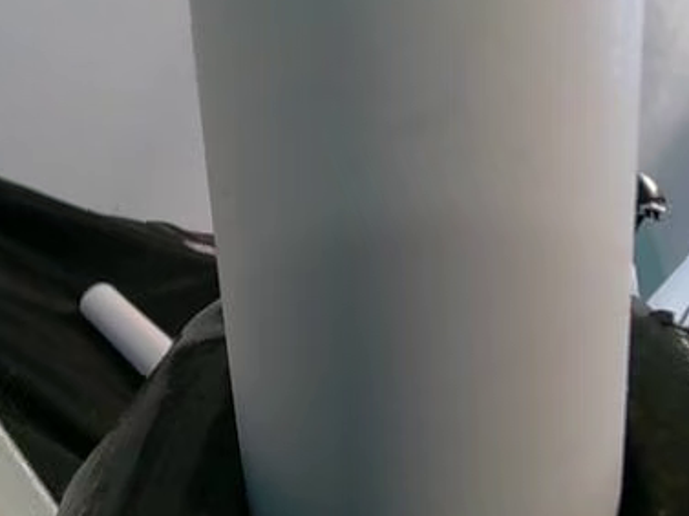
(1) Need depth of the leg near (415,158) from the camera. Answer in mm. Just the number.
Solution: 52
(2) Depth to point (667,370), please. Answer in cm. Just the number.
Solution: 6.6
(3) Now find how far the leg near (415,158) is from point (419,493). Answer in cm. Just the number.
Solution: 2.4
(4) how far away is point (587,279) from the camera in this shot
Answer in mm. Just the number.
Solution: 57
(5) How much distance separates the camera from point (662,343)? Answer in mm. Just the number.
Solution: 70
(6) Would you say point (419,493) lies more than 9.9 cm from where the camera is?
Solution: nope
